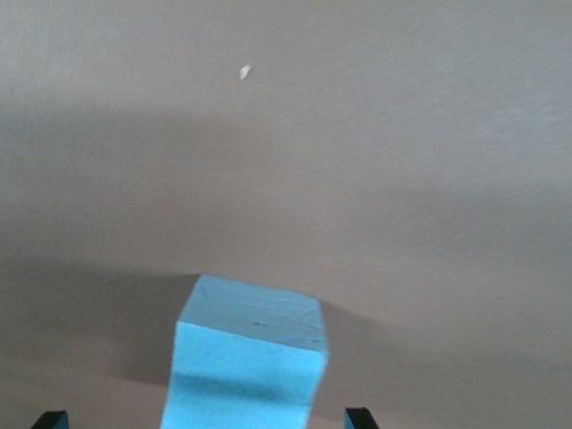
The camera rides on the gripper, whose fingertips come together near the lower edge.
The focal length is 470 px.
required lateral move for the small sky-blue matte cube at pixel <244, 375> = right
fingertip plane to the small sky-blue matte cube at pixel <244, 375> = 1.7 centimetres
